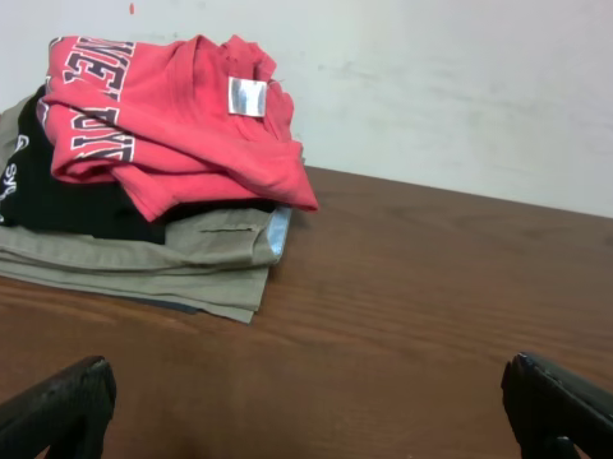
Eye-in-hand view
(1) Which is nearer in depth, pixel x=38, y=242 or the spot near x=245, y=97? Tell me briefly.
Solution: Pixel x=38, y=242, by the look of it.
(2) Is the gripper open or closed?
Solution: The gripper is open.
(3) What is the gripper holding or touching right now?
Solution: Nothing
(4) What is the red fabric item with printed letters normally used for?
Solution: Wearing as clothing
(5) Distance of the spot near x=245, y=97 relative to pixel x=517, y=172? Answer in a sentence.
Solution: It's about 17.4 inches.
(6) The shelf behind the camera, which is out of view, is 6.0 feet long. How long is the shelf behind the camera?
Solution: The shelf is 6.0 feet long.
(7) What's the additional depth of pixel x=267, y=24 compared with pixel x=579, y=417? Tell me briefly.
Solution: About 17.3 inches.
